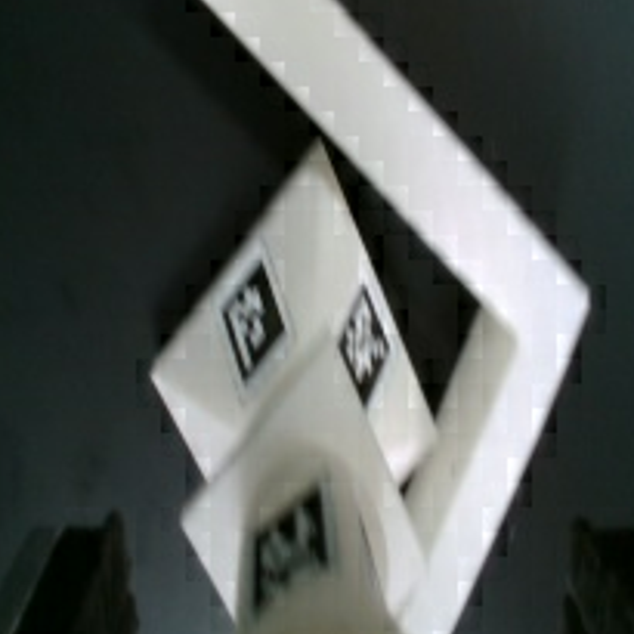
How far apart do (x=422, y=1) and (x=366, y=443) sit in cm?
10.0

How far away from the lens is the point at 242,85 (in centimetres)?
18.5

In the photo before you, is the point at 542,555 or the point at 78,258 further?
the point at 542,555

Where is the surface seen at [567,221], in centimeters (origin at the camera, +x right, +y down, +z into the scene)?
(10.5, -2.3, 20.6)

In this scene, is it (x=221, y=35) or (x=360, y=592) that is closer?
(x=360, y=592)

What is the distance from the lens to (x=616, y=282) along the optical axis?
0.701 feet

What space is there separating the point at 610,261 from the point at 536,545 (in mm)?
82

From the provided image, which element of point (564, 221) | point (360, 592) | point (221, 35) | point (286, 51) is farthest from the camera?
point (564, 221)

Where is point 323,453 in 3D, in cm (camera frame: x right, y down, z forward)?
(0.2, 2.2, 14.2)

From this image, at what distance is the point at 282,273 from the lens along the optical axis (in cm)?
18.2

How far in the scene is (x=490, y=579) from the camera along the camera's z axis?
0.24 m

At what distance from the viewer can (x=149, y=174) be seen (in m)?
0.19

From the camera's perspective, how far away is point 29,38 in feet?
0.58

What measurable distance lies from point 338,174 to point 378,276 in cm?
3.0

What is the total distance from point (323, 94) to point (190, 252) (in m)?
0.07

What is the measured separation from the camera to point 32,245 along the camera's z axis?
19.0cm

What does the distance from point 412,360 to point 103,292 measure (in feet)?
0.42

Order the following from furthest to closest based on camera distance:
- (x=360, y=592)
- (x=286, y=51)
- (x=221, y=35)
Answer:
1. (x=221, y=35)
2. (x=286, y=51)
3. (x=360, y=592)

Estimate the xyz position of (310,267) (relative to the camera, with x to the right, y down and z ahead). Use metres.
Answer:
(-0.002, -0.010, 0.181)

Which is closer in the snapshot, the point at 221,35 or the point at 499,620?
the point at 221,35

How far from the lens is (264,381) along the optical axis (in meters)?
0.18

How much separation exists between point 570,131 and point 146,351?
18.1 centimetres

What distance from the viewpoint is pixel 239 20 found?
152mm
